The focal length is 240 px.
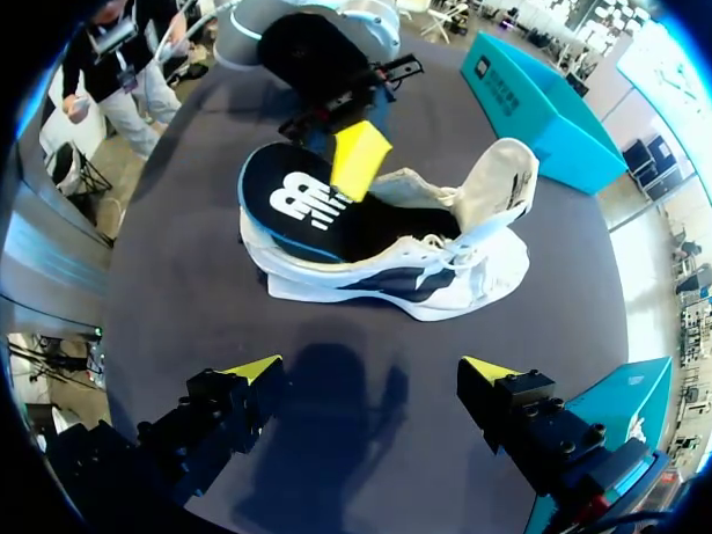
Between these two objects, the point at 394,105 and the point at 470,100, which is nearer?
the point at 394,105

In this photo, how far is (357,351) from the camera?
0.231m

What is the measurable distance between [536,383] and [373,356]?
18.6cm

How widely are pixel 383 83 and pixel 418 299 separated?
178 millimetres

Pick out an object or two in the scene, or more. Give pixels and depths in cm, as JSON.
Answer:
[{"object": "shoe", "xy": [426, 283], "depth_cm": 19.4}]

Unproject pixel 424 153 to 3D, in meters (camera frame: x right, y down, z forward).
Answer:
(0.097, -0.166, 0.318)

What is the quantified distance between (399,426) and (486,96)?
589mm

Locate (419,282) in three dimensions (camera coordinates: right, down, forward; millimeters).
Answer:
(51, 12, 190)

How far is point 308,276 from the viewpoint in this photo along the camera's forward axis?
0.174m

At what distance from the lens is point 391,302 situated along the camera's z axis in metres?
0.248

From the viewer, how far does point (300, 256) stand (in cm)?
16.7

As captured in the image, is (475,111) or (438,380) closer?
(438,380)

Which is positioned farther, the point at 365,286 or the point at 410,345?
the point at 410,345

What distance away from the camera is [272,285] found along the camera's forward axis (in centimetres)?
22.3

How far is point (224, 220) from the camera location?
0.854ft

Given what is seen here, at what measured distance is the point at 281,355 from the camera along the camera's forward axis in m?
0.223

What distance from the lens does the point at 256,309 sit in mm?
234

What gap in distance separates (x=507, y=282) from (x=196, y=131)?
50.7 centimetres
